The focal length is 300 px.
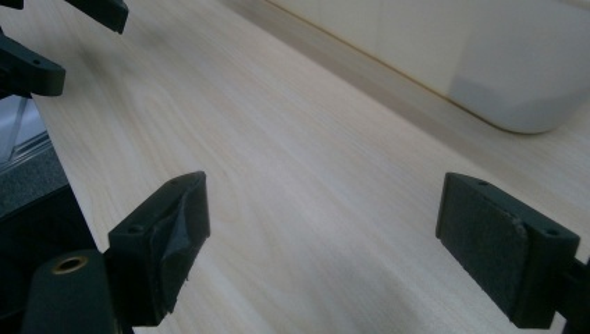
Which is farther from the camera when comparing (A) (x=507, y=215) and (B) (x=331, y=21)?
(B) (x=331, y=21)

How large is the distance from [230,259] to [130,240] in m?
0.088

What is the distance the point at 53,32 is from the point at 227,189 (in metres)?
0.259

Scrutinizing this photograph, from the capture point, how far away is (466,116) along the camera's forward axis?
0.594 feet

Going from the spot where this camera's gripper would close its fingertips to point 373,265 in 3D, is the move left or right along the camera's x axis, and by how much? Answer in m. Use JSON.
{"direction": "right", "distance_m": 0.027}

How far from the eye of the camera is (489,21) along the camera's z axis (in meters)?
0.136

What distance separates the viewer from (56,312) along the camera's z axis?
0.050m

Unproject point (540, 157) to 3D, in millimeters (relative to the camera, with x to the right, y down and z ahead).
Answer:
(132, -5, 160)

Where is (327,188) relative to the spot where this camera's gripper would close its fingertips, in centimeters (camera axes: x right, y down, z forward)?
(0.9, 0.5, 5.0)

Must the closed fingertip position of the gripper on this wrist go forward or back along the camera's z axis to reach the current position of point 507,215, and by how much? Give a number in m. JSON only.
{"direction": "back", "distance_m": 0.042}

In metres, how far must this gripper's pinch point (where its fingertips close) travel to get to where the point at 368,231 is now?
0.050

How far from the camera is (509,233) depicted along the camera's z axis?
0.069 m

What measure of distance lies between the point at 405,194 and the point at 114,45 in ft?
0.870

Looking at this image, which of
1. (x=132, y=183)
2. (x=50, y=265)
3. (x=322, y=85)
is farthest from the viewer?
(x=322, y=85)

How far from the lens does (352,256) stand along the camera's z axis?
14.1 centimetres

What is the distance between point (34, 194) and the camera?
966 mm

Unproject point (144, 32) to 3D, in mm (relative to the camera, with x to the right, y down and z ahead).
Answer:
(-134, -120, 268)

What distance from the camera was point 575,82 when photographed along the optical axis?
13.0cm

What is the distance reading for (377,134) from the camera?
0.590 ft

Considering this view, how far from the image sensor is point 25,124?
1.148 meters

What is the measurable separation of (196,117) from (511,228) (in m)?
0.181

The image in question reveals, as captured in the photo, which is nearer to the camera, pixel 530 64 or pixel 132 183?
pixel 530 64

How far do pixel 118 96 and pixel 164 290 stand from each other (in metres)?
0.198

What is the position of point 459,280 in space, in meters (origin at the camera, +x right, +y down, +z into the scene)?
(0.072, 0.049, 0.130)

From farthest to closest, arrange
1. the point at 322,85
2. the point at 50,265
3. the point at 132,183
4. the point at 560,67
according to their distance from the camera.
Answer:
the point at 322,85, the point at 132,183, the point at 560,67, the point at 50,265

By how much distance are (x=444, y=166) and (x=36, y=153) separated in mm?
1341

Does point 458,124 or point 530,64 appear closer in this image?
point 530,64
